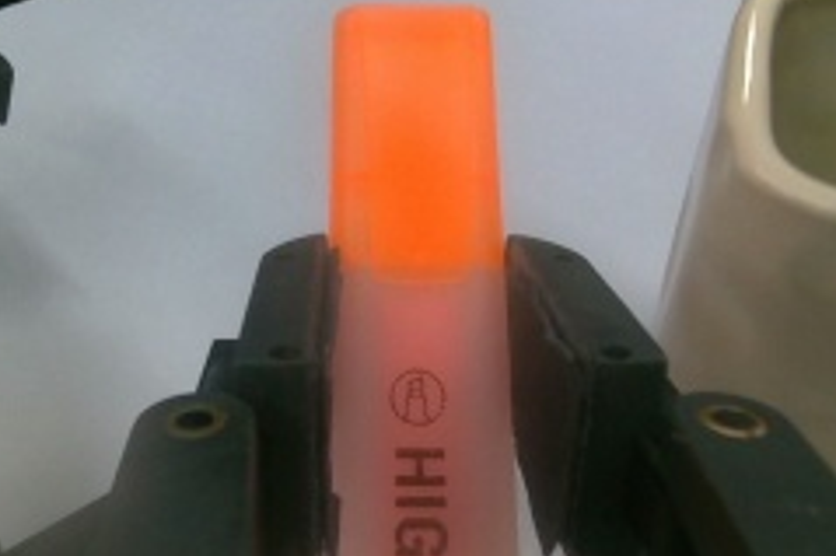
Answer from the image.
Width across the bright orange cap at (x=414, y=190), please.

~1.9 cm.

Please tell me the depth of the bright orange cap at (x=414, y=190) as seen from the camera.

~8.5 cm.

